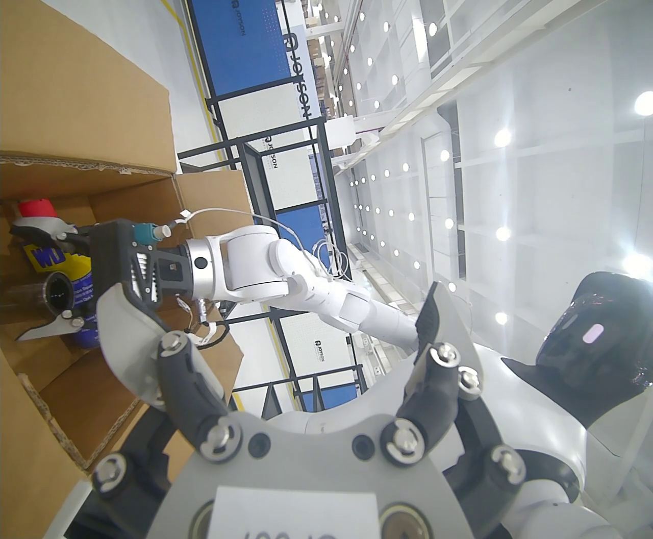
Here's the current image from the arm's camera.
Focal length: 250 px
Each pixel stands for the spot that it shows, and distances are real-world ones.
- Point x=282, y=392 and point x=215, y=90: distance?
- 3.77 m
- Work out how far point x=282, y=392 is from the camera's viewpoint.
- 3.29 m
- Does point x=215, y=90 sit beyond the 4.9 m mark from the camera?
- No
- If I'm looking through this camera, how far away is point x=490, y=272?
- 5.08 m
- Point x=481, y=317 and point x=131, y=253: which is further from the camera?
- Point x=481, y=317
